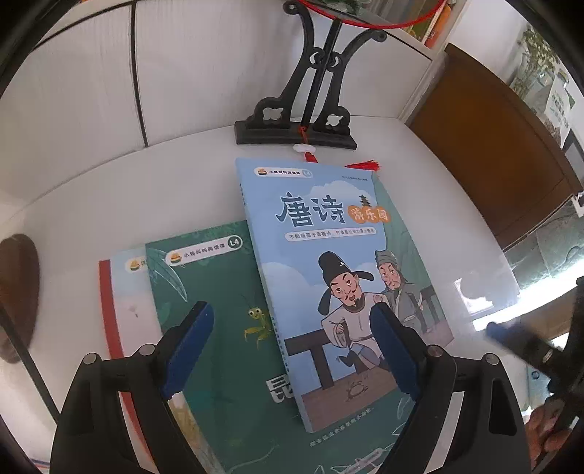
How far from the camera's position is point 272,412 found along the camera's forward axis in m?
0.121

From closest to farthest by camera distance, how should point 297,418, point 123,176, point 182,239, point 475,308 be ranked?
point 297,418
point 182,239
point 123,176
point 475,308

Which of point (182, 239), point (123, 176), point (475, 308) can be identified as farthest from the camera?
point (475, 308)

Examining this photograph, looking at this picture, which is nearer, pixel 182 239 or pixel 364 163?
pixel 182 239

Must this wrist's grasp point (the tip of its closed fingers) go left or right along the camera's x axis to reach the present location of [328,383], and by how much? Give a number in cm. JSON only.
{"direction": "right", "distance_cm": 2.7}

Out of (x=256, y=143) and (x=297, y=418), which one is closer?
(x=297, y=418)

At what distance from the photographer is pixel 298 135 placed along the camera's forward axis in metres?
0.270

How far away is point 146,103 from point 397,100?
0.493m

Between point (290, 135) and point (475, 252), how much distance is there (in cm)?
35.2

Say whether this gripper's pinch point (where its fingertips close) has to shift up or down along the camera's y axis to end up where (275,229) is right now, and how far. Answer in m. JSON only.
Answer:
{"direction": "up", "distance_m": 0.045}

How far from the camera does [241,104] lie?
26.3 centimetres

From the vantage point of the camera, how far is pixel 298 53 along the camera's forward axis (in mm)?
224

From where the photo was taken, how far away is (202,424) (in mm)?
106

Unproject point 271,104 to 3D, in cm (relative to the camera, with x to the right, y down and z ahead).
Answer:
(-2.2, -16.2, 22.4)

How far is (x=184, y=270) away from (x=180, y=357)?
9.2 centimetres

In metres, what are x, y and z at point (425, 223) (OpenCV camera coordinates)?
(0.193, -0.028, 0.277)

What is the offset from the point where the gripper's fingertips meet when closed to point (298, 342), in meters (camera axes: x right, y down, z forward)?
(0.006, 0.033, 0.012)

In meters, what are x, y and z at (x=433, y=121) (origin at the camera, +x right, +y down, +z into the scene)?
(0.304, -0.258, 0.352)

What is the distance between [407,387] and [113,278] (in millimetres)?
210

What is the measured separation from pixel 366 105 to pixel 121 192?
0.452 metres

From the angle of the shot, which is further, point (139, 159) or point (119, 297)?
point (139, 159)

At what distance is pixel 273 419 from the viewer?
0.390 feet

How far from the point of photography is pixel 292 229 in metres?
0.177

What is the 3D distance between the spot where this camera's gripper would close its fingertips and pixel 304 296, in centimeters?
2.9

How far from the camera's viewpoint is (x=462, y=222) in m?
0.315

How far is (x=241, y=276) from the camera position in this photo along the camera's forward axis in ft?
0.535

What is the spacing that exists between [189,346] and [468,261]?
1.231 ft
